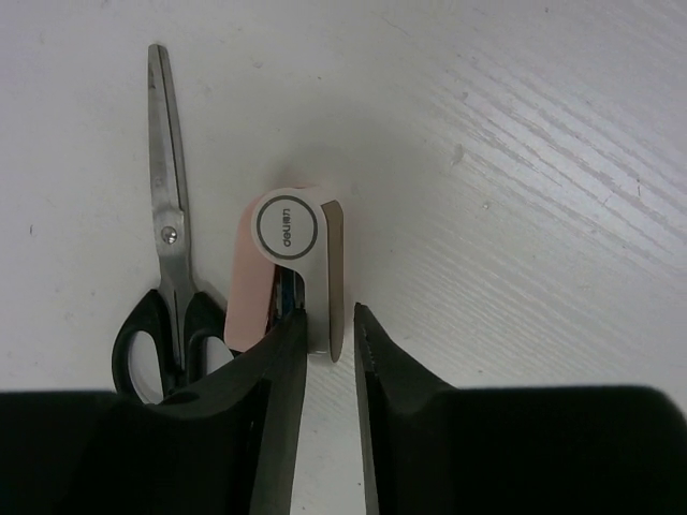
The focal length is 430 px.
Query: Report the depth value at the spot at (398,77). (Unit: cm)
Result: 14.4 cm
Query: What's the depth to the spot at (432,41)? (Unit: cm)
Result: 14.0 cm
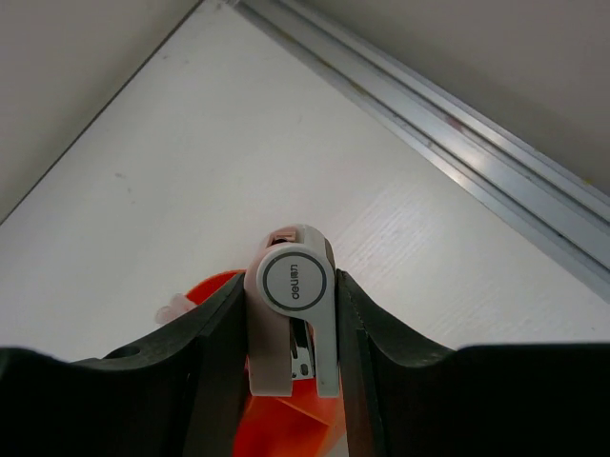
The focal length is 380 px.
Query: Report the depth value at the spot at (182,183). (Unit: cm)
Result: 44.9 cm
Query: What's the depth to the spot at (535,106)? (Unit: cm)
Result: 30.1 cm
